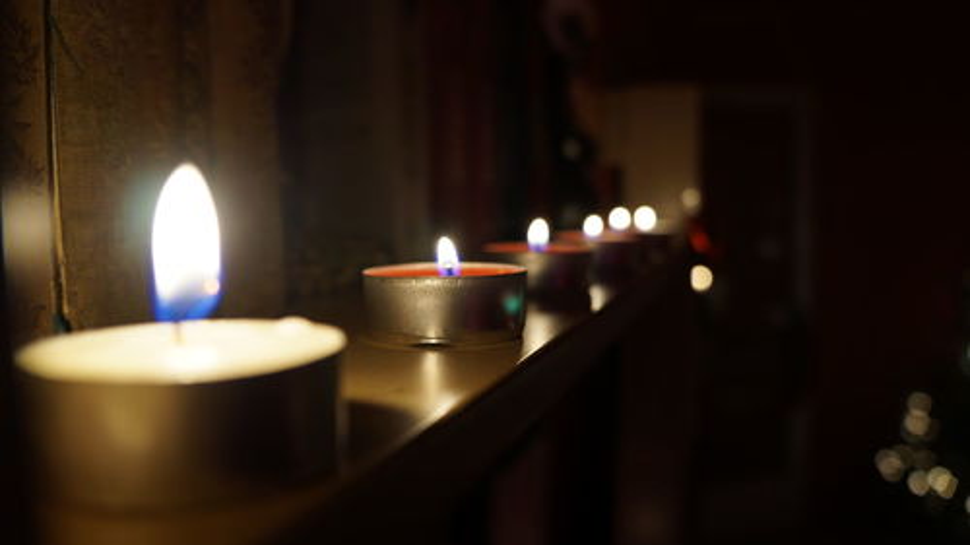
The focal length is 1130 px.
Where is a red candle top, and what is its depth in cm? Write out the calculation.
Location: (437, 274)
Edge pixels: (363, 272), (524, 270)
Apparent size = sqrt((524 - 363)^2 + (272 - 270)^2) = 161 px
Physical size ≈ 3.5 cm
Distance = focal length * physical size / apparent size = 1130 * 3.5 / 161 = 24.6 cm
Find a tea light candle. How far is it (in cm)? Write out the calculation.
Location: (183, 386)
Edge pixels: (32, 448), (334, 328)
Apparent size = sqrt((334 - 32)^2 + (448 - 328)^2) = 325 px
Physical size ≈ 3.9 cm
Distance = focal length * physical size / apparent size = 1130 * 3.9 / 325 = 13.6 cm
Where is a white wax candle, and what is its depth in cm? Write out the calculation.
Location: (181, 353)
Edge pixels: (18, 361), (344, 342)
Apparent size = sqrt((344 - 18)^2 + (361 - 342)^2) = 327 px
Physical size ≈ 4.2 cm
Distance = focal length * physical size / apparent size = 1130 * 4.2 / 327 = 14.5 cm
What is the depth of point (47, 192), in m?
0.188
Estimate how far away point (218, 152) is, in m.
0.247
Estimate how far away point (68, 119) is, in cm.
19.4
